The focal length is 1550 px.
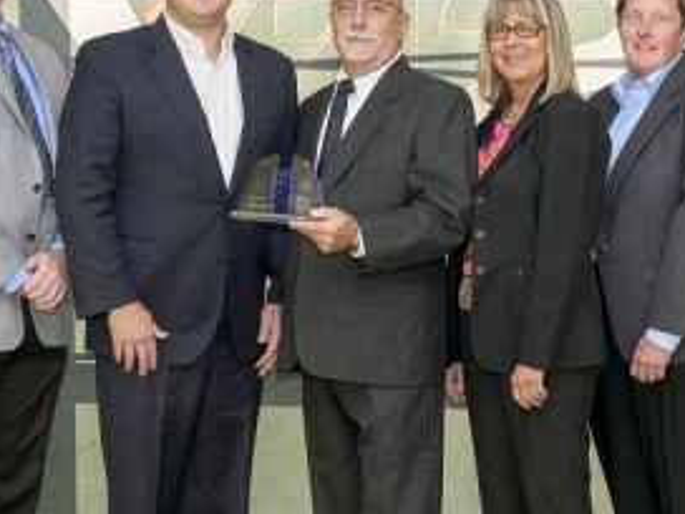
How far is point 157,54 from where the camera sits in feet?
13.7

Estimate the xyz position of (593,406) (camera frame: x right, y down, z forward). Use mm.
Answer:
(690, 413, 4265)

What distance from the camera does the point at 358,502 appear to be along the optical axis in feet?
13.7

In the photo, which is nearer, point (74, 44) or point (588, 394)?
point (588, 394)

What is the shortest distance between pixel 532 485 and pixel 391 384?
18.3 inches

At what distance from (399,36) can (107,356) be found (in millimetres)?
1161

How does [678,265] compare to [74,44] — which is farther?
[74,44]

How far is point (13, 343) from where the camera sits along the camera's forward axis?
412 centimetres

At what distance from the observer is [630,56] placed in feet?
13.8

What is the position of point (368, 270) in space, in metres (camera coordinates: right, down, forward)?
(0.07, 0.03, 3.90)

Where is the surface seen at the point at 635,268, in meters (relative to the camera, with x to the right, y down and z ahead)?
(0.78, 0.03, 4.09)

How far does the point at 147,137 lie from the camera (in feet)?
13.5

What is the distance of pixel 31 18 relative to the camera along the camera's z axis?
4.82m

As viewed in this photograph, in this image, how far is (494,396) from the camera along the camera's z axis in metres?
4.13

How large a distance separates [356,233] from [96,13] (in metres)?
1.44

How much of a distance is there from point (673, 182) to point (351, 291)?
0.90 m

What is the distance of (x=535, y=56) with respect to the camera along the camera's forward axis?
158 inches

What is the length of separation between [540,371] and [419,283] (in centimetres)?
39

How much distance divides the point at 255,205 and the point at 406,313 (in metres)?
0.49

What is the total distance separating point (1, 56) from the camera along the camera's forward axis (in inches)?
166

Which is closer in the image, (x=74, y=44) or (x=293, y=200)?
(x=293, y=200)
